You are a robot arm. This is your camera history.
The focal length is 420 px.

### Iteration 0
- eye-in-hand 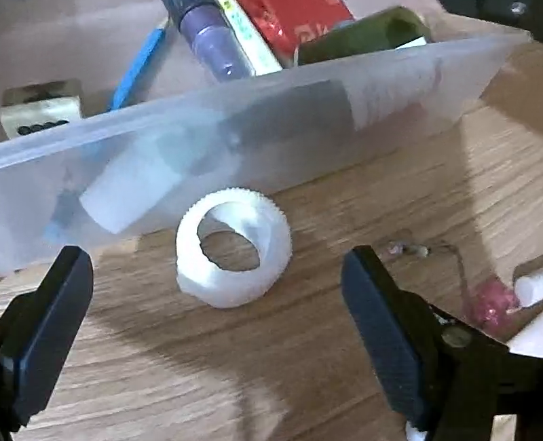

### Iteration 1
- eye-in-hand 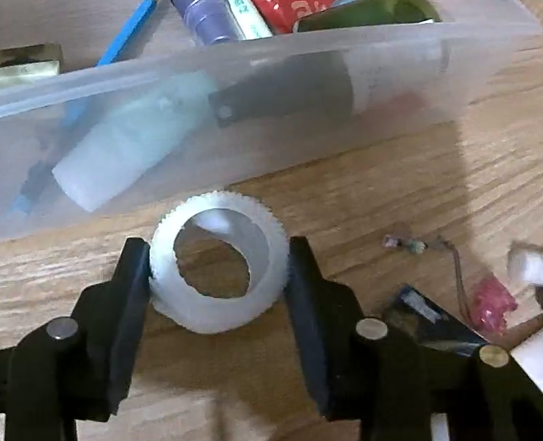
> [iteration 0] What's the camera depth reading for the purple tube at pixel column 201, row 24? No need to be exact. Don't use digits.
Nineteen centimetres
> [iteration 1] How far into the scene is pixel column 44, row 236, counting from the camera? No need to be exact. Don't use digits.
Thirteen centimetres
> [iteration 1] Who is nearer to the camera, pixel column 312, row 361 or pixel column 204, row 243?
Pixel column 312, row 361
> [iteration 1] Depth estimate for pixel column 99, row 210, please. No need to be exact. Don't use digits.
Fourteen centimetres
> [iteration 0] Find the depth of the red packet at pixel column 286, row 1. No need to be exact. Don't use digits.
Twenty-one centimetres
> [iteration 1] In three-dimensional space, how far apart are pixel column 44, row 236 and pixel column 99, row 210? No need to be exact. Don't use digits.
Two centimetres
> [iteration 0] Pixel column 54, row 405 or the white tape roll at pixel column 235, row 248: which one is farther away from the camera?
The white tape roll at pixel column 235, row 248
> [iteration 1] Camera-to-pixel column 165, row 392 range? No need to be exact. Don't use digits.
Twelve centimetres
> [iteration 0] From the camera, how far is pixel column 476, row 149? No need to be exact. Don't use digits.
Twenty-two centimetres
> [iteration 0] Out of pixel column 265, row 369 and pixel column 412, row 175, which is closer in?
Pixel column 265, row 369
